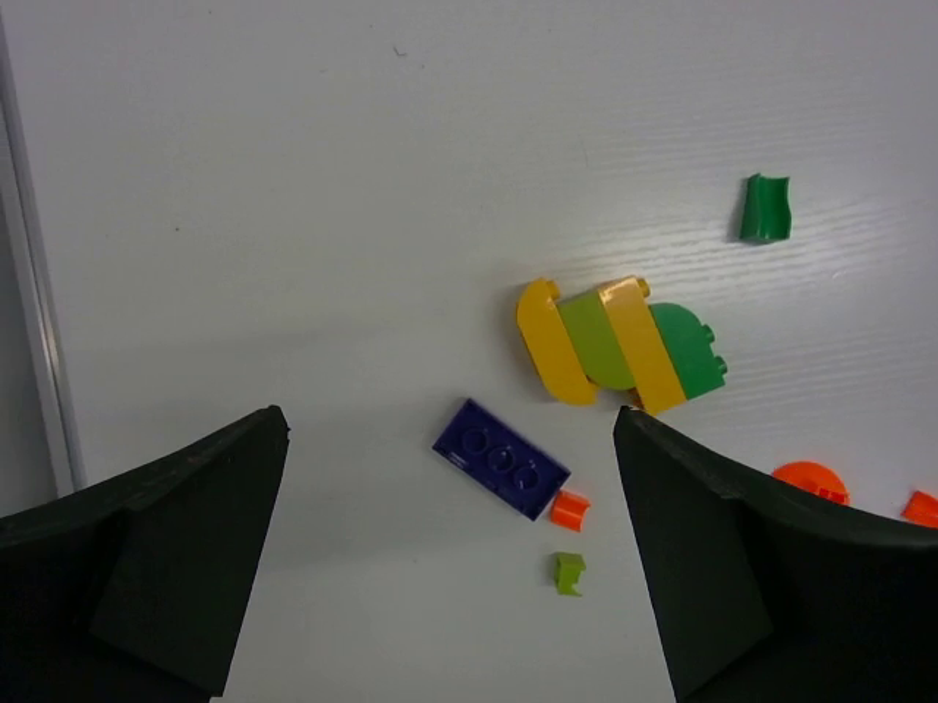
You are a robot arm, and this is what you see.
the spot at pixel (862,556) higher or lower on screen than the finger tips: lower
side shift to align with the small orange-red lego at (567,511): right by 55 mm
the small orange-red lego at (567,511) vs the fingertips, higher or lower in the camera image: lower
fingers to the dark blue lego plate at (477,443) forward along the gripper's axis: 72 mm
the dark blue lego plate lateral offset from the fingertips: right by 9 mm
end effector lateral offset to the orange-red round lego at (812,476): right by 179 mm
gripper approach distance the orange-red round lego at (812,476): 54 mm
